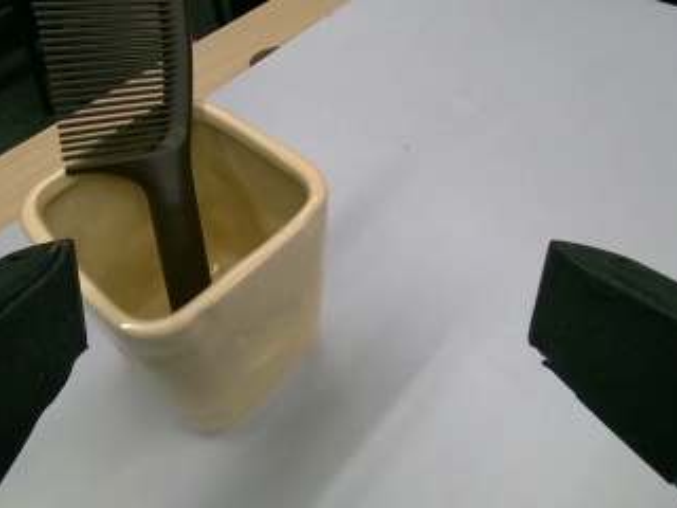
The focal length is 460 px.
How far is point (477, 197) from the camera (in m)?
0.28
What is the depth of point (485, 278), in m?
0.25
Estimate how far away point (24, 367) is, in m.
0.07
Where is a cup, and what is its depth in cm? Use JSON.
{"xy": [250, 307], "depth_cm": 14.3}
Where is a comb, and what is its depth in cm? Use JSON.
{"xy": [134, 128], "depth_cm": 16.1}
